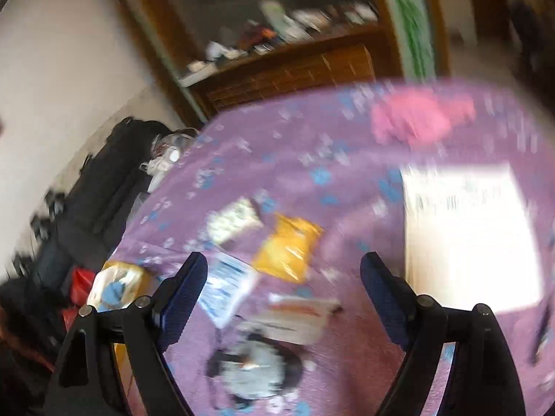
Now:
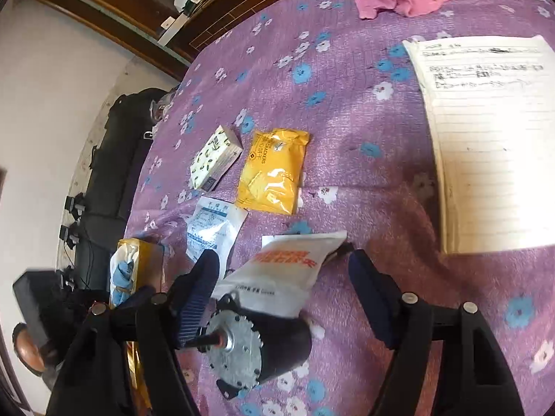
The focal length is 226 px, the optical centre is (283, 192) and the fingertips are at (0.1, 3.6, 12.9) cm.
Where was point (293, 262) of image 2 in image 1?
[306, 312]
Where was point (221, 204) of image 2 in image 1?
[239, 263]
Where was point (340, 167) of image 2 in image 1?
[341, 256]
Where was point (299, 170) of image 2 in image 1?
[310, 253]
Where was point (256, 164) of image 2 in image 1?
[280, 241]
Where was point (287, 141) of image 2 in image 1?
[305, 230]
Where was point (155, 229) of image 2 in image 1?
[157, 264]
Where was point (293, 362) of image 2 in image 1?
[284, 389]
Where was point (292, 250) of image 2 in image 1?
[303, 306]
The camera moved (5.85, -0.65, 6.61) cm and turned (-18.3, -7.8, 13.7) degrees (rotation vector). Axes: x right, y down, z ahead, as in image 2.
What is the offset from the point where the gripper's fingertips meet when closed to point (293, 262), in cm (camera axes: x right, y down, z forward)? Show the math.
Same point in image 1: (306, 312)
Lens distortion: too large to triangulate
Depth by eye ≈ 13.5 cm
Right of the camera = (x - centre x) * depth / focal length = (293 - 283) * 13.5 / 226 = 0.6 cm
Down from the camera = (y - centre y) * depth / focal length = (262 - 192) * 13.5 / 226 = 4.2 cm
Offset = (right, down, depth) - fingertips = (0.6, 4.2, 13.5) - (0.1, 3.6, 12.9) = (0.5, 0.6, 0.6) cm
Between the fingers? yes
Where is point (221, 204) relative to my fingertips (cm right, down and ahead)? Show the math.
Same point in image 1: (239, 263)
Lens distortion: small
With the camera's turn undone = (239, 263) rotated by (18.3, 7.8, -13.7) degrees = (280, 193)
Disparity in x = 280 - 221 = 59 px
Pixels from centre = 280 - 283 = -3 px
Depth = (focal length * move right - pixels from centre * move ahead) / disparity = (226 * 5.85 - (-3) * 6.61) / 59 = (1322.1 - (-19.83)) / 59 = 1341.93 / 59 = 22.7 cm
Right of the camera ≈ -6.4 cm
Down from the camera ≈ 1.2 cm
Offset = (right, down, depth) - fingertips = (-6.4, 1.2, 22.7) - (0.1, 3.6, 12.9) = (-6.5, -2.4, 9.8) cm
Between the fingers? no
